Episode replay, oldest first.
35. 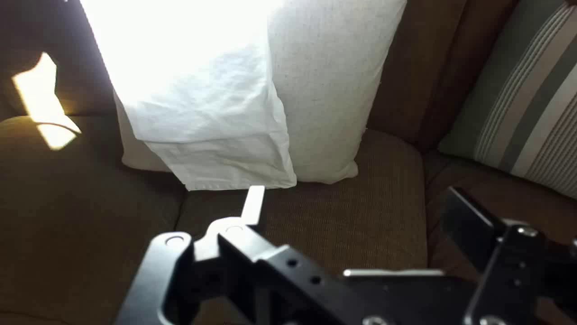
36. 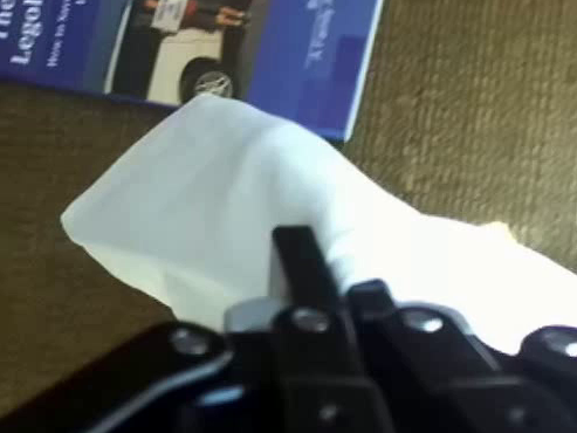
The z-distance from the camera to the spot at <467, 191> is 16.2 inches.
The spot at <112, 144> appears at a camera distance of 17.8 inches.
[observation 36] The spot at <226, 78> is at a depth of 17.3 inches.
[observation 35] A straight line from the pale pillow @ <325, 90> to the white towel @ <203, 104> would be 6.0 inches long.
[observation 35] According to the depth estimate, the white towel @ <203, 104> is 15.8 inches from the camera.
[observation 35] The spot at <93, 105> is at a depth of 32.9 inches.
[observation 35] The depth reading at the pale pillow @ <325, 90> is 16.6 inches.
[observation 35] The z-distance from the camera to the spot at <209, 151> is 17.4 inches.
